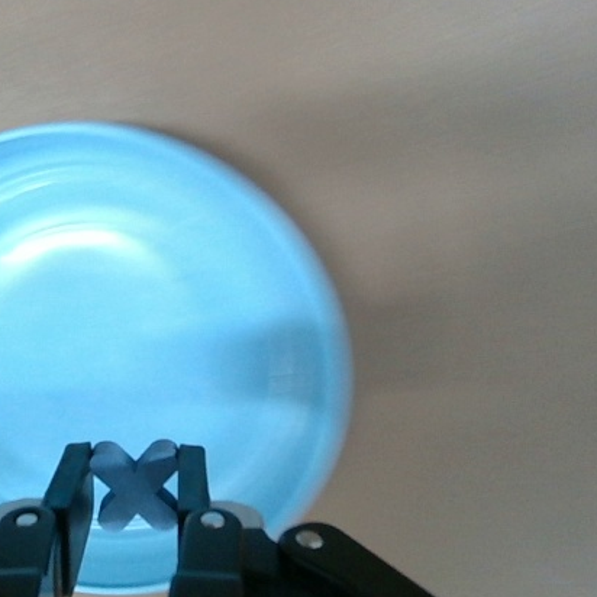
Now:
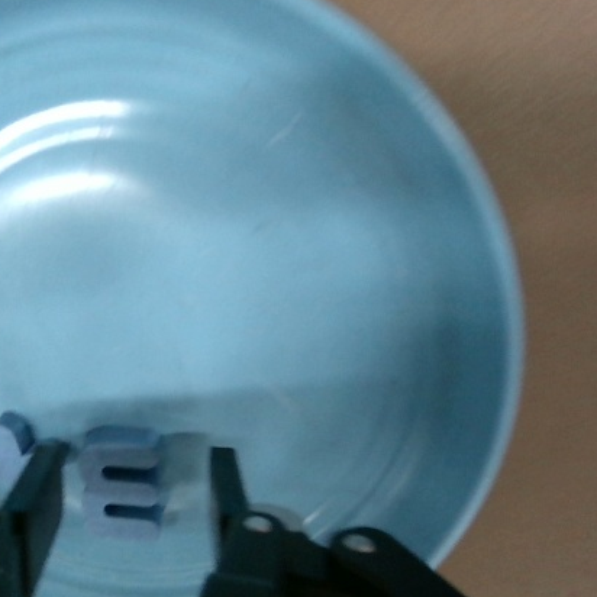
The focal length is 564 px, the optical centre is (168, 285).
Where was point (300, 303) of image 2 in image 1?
[215, 327]
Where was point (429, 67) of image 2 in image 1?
[286, 172]
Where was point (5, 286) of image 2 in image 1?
[20, 322]
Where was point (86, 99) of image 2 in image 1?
[67, 201]
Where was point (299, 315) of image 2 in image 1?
[215, 334]
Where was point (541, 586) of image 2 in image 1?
[401, 515]
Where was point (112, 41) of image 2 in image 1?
[81, 167]
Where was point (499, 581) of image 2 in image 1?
[372, 514]
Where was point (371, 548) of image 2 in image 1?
on the gripper
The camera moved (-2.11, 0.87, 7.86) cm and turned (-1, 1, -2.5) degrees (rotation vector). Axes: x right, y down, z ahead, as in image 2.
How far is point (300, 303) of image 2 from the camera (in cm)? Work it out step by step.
In image 1: (215, 327)
Lens distortion: small
With the camera's turn undone = (215, 327) rotated by (1, -1, 2.5) degrees = (203, 319)
Parallax in x = 203 - 300 = -97 px
Pixels from centre = 203 - 168 = 35 px
Depth = (focal length * move right - pixels from centre * move ahead) / parallax = (564 * (-2.11) - 35 * 7.86) / (-97) = (-1190.04 - 275.1) / (-97) = -1465.14 / (-97) = 15.1 cm
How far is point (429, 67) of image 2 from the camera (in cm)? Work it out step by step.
In image 1: (286, 172)
Lens distortion: small
With the camera's turn undone = (286, 172) rotated by (1, -1, 2.5) degrees = (281, 167)
Parallax in x = 281 - 429 = -148 px
Pixels from centre = 281 - 168 = 113 px
Depth = (focal length * move right - pixels from centre * move ahead) / parallax = (564 * (-2.11) - 113 * 7.86) / (-148) = (-1190.04 - 888.18) / (-148) = -2078.22 / (-148) = 14.0 cm
